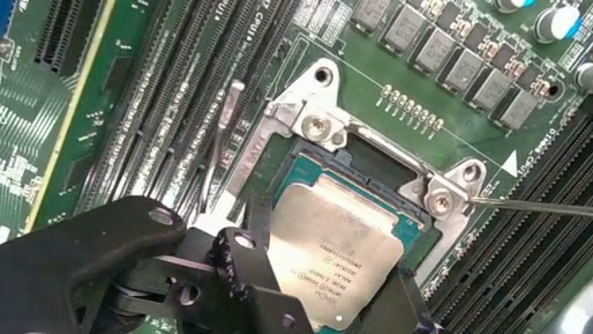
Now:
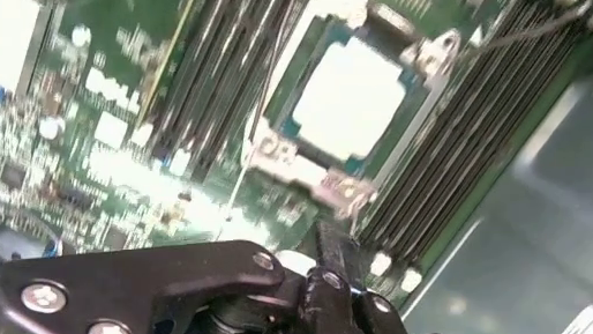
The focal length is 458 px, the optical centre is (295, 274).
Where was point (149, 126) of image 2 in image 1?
hidden
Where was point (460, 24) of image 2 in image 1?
[488, 148]
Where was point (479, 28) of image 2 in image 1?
[514, 154]
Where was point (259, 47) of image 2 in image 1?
[190, 179]
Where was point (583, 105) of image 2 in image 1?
out of view
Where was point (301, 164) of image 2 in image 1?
hidden
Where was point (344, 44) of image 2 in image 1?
[312, 182]
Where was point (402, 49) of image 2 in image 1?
[401, 182]
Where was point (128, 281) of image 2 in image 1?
on the gripper
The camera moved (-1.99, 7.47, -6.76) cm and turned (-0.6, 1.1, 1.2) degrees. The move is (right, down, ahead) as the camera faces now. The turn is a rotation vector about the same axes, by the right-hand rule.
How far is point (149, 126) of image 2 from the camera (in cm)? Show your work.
In image 1: hidden, so can't triangulate
Estimated depth ≈ 21.2 cm
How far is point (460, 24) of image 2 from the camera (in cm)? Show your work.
In image 1: (488, 148)
Lens distortion: small
Without the rotation = (488, 148) rotated by (0.6, -1.1, -1.2) degrees = (476, 140)
Disparity in y = 140 − 24 = 116 px
Pixels from centre = 140 − 274 = -134 px
Depth = (focal length × move down − pixels from centre × move ahead) / disparity = (458 × 7.47 − (-134) × (-6.76)) / 116 = (3421.26 − 905.84) / 116 = 2515.42 / 116 = 21.7 cm
